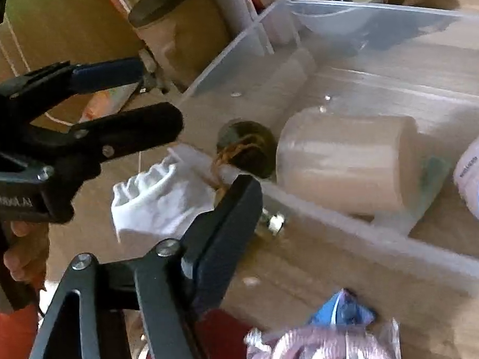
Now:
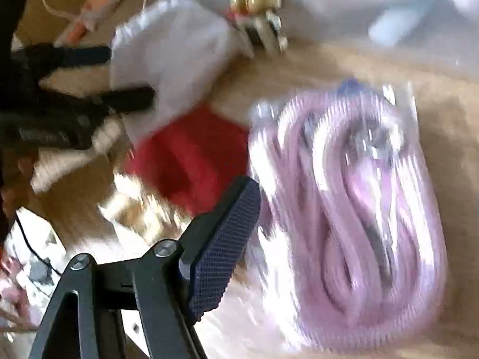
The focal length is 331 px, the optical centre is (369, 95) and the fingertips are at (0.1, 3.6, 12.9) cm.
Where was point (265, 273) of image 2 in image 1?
out of view
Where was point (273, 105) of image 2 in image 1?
[269, 335]
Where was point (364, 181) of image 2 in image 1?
out of view
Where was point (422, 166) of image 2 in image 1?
out of view
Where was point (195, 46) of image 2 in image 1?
[191, 212]
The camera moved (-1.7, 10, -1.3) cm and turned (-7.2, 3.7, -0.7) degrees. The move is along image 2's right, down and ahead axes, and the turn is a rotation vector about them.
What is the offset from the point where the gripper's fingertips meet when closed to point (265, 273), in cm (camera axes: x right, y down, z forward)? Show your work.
Same point in image 1: out of view, so can't triangulate
Estimated depth ≈ 11.1 cm
Right of the camera ≈ -4.0 cm
Down from the camera ≈ 6.9 cm
From the fingertips = (right, down, depth) - fingertips = (-4.0, 6.9, 11.1) - (0.1, 3.6, 12.9) = (-4.1, 3.3, -1.8) cm
Between the fingers? no
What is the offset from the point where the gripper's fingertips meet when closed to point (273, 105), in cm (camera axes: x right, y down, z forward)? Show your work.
Same point in image 1: (269, 335)
Lens distortion: too large to triangulate
Estimated depth ≈ 15.0 cm
Right of the camera = (x - centre x) × depth / focal length = (273 - 369) × 15.0 / 331 = -4.4 cm
Down from the camera = (y - centre y) × depth / focal length = (105 - 95) × 15.0 / 331 = 0.5 cm
From the fingertips = (right, down, depth) - fingertips = (-4.4, 0.5, 15.0) - (0.1, 3.6, 12.9) = (-4.5, -3.1, 2.1) cm
Between the fingers? no
